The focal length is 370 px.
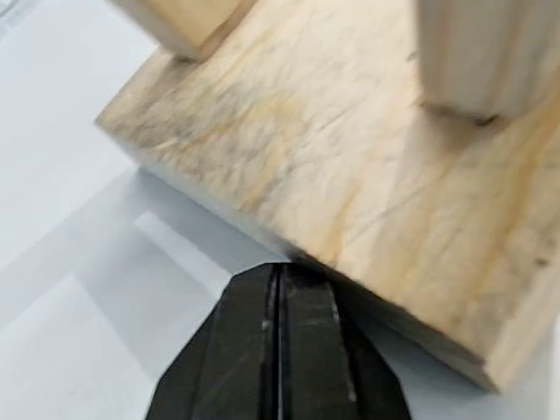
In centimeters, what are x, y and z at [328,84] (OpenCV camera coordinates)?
(1.2, -3.1, 9.5)

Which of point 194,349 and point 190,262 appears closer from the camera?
point 194,349

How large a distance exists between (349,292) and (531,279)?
0.097ft

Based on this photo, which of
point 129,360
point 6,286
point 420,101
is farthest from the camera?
point 6,286

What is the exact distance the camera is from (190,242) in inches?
4.70

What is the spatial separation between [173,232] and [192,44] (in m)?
0.060

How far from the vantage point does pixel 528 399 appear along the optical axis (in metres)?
0.065

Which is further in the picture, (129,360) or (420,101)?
(129,360)

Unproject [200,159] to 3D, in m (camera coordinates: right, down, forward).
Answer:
(-0.021, -0.013, 0.100)

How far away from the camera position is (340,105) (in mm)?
88

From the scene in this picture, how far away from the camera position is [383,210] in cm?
6.9

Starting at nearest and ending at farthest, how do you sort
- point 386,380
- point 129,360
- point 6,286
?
point 386,380, point 129,360, point 6,286

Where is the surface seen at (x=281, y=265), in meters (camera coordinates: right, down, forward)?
(0.000, 0.012, 0.079)

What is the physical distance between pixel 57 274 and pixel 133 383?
67mm

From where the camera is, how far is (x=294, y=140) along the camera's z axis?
0.289 ft

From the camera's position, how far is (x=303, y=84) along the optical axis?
100 mm

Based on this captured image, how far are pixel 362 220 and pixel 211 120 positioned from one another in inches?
2.31

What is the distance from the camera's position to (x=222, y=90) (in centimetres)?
11.5

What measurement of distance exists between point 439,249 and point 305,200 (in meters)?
0.027

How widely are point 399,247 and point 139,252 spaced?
0.313ft

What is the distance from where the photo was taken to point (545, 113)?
0.065 metres

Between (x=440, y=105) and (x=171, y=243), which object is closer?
(x=440, y=105)

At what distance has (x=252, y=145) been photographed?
94mm
